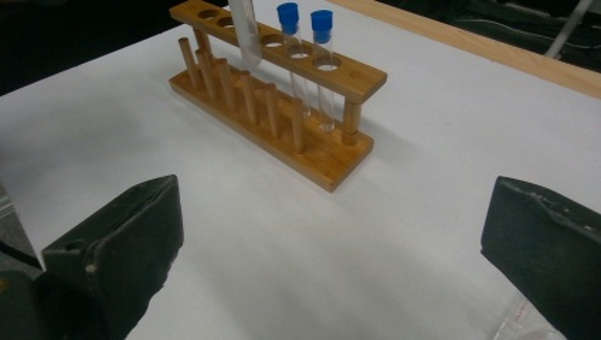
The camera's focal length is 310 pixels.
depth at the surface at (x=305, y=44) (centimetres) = 26
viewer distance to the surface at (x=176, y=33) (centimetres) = 47
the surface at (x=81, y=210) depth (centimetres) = 26
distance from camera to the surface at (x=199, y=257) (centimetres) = 23
